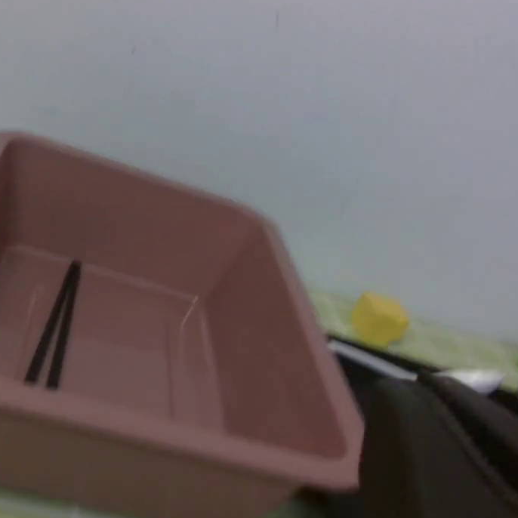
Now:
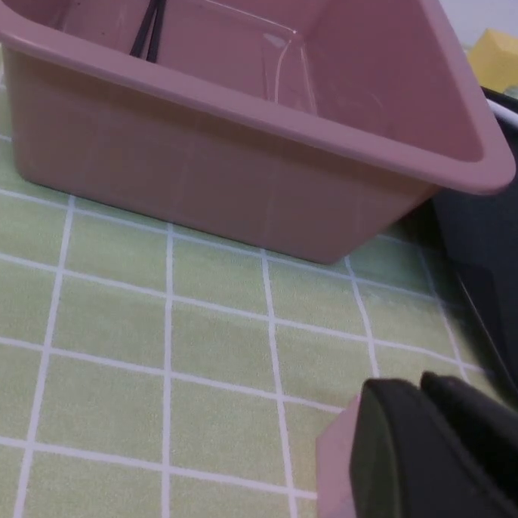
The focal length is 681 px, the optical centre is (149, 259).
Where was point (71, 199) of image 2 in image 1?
out of view
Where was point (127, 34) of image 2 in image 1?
[43, 310]
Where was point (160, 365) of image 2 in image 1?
out of view
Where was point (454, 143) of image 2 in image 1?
[324, 433]
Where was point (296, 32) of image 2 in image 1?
[197, 298]
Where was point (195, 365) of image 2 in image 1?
out of view
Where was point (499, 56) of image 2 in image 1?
[376, 315]
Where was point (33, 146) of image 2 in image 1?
out of view
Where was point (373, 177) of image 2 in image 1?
[251, 474]
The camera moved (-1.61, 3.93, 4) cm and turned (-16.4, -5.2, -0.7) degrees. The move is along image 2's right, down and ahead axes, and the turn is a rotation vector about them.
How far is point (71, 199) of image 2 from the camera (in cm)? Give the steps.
Match in image 1: out of view, so can't triangulate
Estimated depth ~ 30.6 cm
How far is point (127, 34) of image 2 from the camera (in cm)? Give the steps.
Match in image 1: (43, 310)
Lens distortion: small
Corrected for the turn = (43, 310) rotated by (16.4, 5.2, 0.7) degrees = (105, 112)
Parallax in y = 112 - 34 = 78 px
Pixels from centre = 112 - 259 = -147 px
Depth = (focal length * move down - pixels from centre * move ahead) / parallax = (681 * 3.93 - (-147) * 4) / 78 = (2676.33 - (-588)) / 78 = 3264.33 / 78 = 41.9 cm
